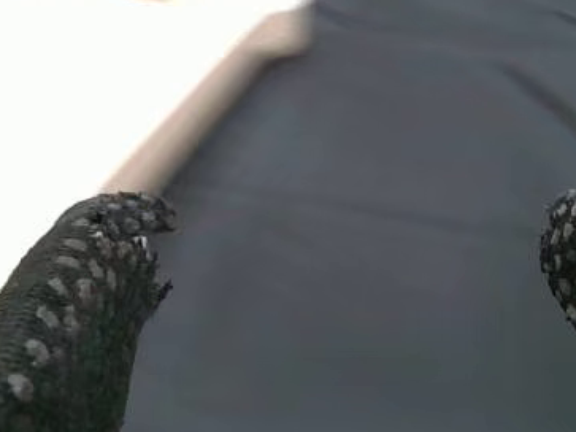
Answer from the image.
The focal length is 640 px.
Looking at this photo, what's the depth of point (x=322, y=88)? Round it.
38 centimetres.
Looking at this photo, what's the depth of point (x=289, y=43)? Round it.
41 centimetres.
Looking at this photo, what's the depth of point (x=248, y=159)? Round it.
32 centimetres.
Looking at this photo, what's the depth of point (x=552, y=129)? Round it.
35 centimetres.
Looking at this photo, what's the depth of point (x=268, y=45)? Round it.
40 centimetres.
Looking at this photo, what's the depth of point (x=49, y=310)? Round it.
7 centimetres.
